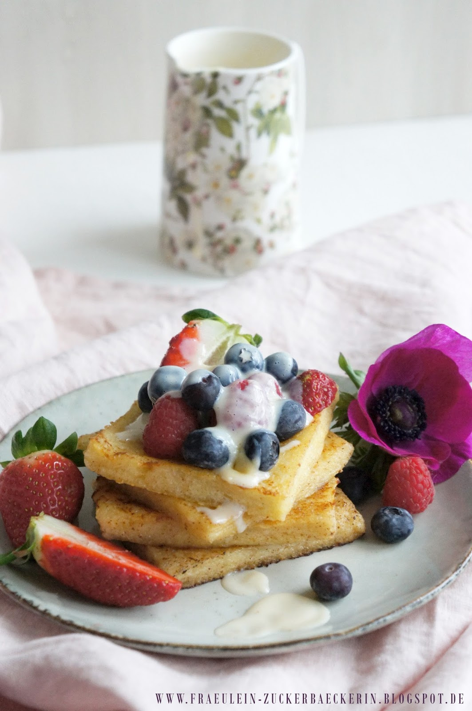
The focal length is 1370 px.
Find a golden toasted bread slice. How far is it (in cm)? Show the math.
Position in the image: (212, 481)
Endpoints: (86, 462), (331, 475)
Apparent span = √((331 - 86)² + (475 - 462)²) = 245 px
True span ≈ 7.7 cm
Depth = focal length · true span / apparent span = 1370 · 7.7 / 245 = 43.1 cm
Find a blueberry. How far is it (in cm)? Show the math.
Position in the image: (204, 450)
Endpoints: (183, 441), (228, 458)
Apparent span = √((228 - 183)² + (458 - 441)²) = 48 px
True span ≈ 1.5 cm
Depth = focal length · true span / apparent span = 1370 · 1.5 / 48 = 42.8 cm
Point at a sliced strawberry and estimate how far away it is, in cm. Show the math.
Position in the image: (204, 341)
Endpoints: (160, 362), (256, 334)
Apparent span = √((256 - 160)² + (362 - 334)²) = 100 px
True span ≈ 3.4 cm
Depth = focal length · true span / apparent span = 1370 · 3.4 / 100 = 46.6 cm
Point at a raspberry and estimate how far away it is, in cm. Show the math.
Position in the image: (168, 427)
Endpoints: (156, 457), (181, 398)
Apparent span = √((181 - 156)² + (457 - 398)²) = 64 px
True span ≈ 2.0 cm
Depth = focal length · true span / apparent span = 1370 · 2.0 / 64 = 42.8 cm
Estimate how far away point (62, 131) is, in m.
0.817
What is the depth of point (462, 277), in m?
0.618
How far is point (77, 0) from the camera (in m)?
0.756
